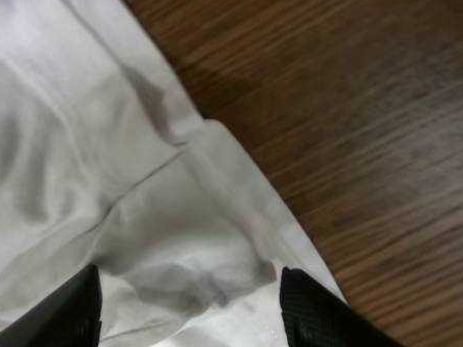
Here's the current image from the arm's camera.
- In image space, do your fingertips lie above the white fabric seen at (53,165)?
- Nope.
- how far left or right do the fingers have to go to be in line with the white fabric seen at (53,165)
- About 0.05 m to the left.
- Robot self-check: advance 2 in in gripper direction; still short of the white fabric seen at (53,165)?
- nope
